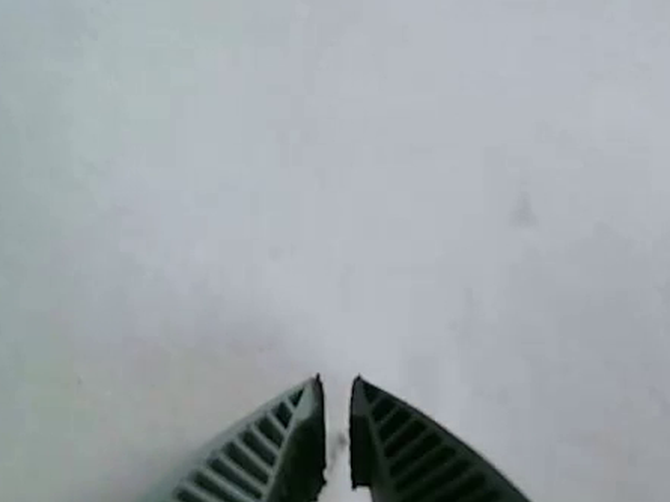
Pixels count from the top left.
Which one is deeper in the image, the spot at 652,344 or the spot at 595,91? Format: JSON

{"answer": "spot at 595,91"}

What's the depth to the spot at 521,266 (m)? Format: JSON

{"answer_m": 0.175}

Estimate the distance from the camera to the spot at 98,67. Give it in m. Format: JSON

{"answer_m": 0.192}

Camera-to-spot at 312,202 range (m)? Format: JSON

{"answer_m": 0.180}

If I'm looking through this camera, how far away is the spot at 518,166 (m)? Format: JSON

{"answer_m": 0.186}

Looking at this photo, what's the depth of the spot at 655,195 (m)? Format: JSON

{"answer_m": 0.185}

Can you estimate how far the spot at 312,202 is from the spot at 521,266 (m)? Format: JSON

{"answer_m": 0.057}

